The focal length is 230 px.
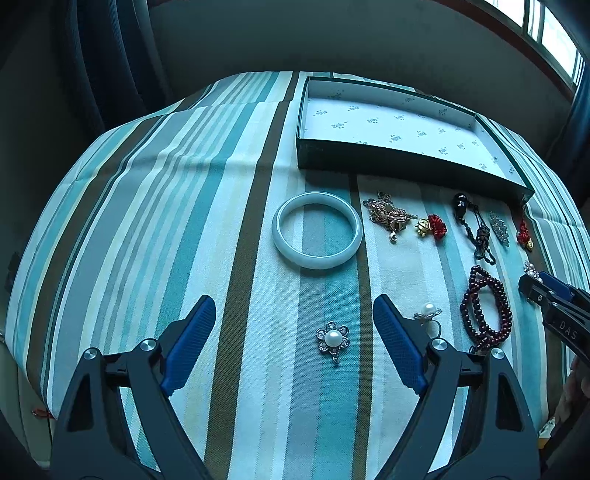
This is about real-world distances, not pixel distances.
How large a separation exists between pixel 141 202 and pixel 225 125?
153 millimetres

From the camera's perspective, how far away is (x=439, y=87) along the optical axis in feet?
1.873

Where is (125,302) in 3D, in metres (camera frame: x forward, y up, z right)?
(0.140, -0.050, -0.135)

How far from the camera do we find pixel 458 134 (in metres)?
0.280

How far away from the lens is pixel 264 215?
7.26 inches

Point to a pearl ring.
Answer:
(427, 314)

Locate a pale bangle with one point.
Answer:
[316,260]

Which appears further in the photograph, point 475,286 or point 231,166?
point 231,166

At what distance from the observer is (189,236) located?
0.569 feet

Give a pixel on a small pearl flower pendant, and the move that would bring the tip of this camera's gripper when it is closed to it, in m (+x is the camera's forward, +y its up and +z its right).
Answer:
(332,341), offset (-0.006, -0.026, 0.023)

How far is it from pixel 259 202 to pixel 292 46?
69.2 centimetres

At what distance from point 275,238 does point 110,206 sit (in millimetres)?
207

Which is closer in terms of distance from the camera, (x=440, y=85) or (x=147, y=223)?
(x=147, y=223)

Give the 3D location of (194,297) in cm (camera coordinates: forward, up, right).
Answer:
(14.6, -4.1, -7.0)

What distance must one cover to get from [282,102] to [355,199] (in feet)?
0.738

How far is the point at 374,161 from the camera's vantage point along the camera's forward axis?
0.636ft

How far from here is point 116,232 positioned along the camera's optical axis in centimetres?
17.7

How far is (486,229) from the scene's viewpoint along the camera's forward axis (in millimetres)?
167

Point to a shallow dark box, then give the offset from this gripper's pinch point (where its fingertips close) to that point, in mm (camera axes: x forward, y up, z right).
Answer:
(405,162), offset (58, 108, 106)

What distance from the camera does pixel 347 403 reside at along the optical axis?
10.8 centimetres

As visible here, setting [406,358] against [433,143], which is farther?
[433,143]
